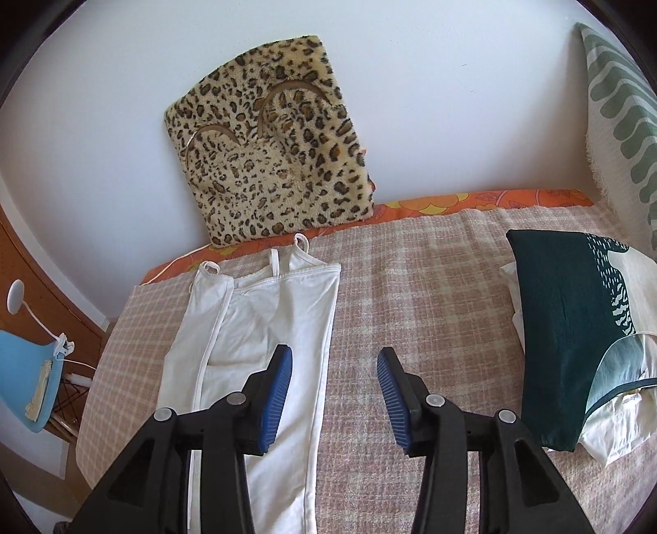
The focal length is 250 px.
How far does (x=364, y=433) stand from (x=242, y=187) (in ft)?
1.47

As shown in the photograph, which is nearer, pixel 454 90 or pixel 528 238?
pixel 528 238

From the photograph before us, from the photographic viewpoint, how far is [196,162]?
42.2cm

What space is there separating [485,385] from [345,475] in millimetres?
158

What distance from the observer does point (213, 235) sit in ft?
1.66

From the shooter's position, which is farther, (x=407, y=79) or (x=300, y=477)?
(x=407, y=79)

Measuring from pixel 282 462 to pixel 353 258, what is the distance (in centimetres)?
28.0

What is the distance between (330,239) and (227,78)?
351mm

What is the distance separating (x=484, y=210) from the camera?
1.169 feet

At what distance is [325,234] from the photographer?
1.424 feet

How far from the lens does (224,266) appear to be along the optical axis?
46.6cm

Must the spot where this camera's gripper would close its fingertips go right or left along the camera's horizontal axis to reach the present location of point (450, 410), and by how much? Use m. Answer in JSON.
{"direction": "right", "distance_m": 0.043}

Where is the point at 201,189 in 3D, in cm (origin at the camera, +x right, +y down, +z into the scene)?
(-27.3, -20.1, 45.9)

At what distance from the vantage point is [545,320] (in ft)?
0.53

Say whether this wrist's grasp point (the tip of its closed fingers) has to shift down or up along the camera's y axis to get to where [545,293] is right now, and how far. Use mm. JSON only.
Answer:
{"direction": "up", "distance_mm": 29}

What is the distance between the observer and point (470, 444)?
0.06 m

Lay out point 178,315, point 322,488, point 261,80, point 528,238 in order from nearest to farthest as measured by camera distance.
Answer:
point 322,488 → point 528,238 → point 261,80 → point 178,315

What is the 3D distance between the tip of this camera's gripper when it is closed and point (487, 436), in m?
0.09

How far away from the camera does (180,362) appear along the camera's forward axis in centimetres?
33.4

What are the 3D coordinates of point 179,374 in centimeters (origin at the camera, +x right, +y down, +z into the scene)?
(-23.1, 13.7, 32.0)

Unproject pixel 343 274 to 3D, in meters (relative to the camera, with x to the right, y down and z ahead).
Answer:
(0.018, -0.014, 0.347)

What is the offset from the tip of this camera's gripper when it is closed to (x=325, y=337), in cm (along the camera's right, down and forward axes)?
(-0.7, 2.5, 16.1)

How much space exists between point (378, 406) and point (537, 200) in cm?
45.1

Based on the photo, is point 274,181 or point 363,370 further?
point 274,181

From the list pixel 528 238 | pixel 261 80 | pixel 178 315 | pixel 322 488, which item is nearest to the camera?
pixel 322 488

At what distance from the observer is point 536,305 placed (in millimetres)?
174

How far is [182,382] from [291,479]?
22.1 cm
